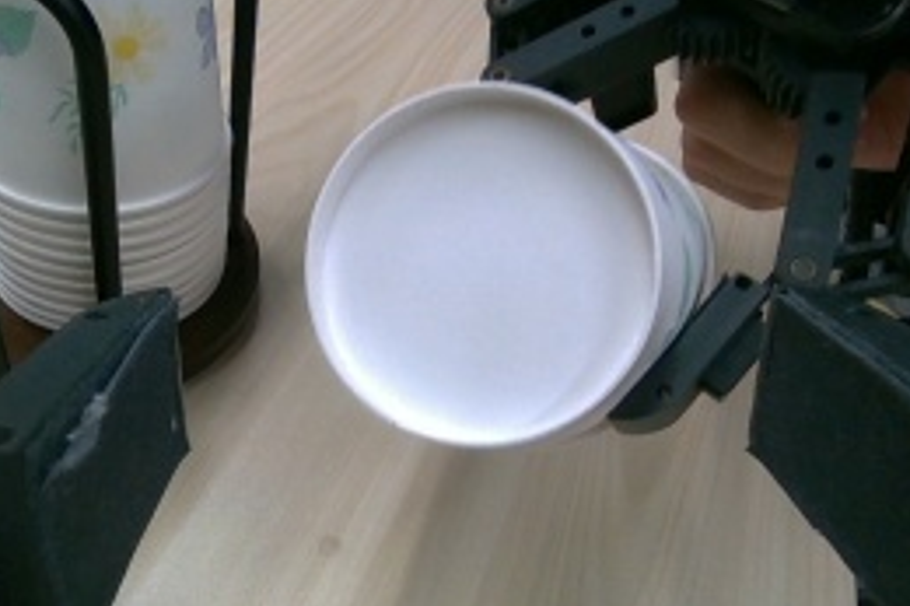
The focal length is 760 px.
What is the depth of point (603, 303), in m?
0.104
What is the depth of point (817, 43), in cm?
16.0
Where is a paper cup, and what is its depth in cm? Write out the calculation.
Position in the image: (505, 236)
Edges: (397, 426), (588, 116)
Size in the image = sqrt((588 - 397)^2 + (426 - 116)^2) = 364 px
Physical size: about 5.1 cm
Depth = focal length * physical size / size in the image = 760 * 5.1 / 364 = 10.6 cm
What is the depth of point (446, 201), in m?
0.113
